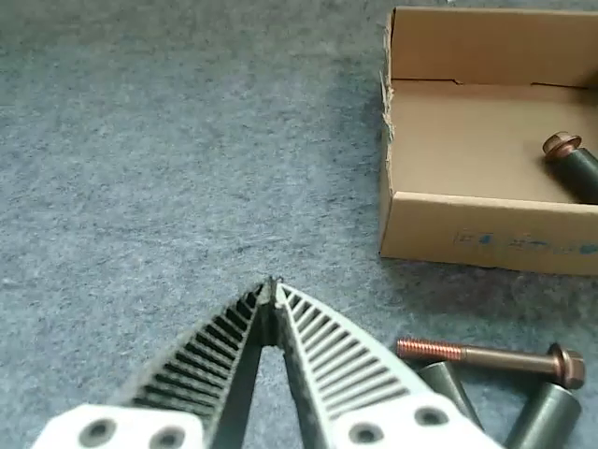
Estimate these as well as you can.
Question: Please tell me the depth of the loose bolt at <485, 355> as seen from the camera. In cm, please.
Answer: That's 18.0 cm.

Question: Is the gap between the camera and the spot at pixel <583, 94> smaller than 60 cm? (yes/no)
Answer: Yes

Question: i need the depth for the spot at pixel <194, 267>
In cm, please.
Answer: About 22.5 cm from the camera.

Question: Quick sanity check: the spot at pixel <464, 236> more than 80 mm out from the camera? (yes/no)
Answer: Yes

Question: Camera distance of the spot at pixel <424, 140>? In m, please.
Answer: Maybe 0.265 m.

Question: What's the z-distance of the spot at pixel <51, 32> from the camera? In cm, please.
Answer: 37.3 cm or so.

